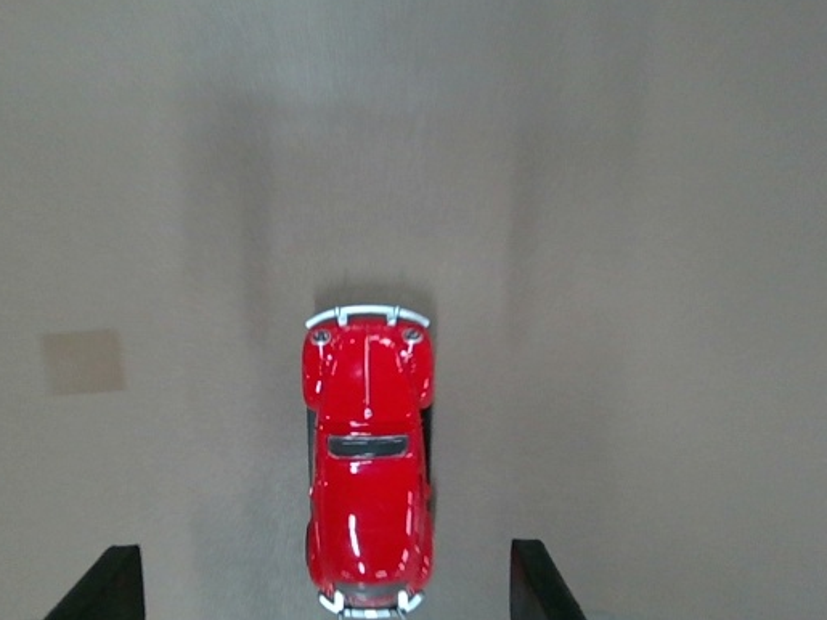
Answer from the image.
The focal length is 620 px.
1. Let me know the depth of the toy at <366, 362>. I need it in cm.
19.9 centimeters.
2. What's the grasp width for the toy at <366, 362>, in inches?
1.5 inches.
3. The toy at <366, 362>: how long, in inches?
4.3 inches.
